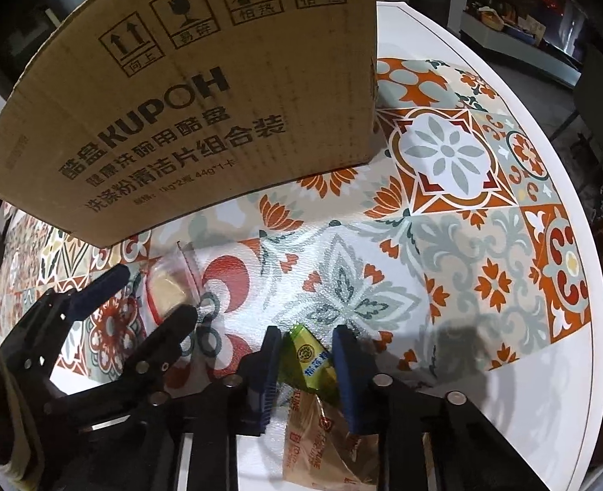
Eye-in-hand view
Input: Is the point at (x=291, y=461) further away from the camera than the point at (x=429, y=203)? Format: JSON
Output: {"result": false}
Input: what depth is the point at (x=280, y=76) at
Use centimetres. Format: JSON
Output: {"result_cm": 8.3}
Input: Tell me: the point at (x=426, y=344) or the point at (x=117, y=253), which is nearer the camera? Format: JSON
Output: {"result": "point at (x=426, y=344)"}
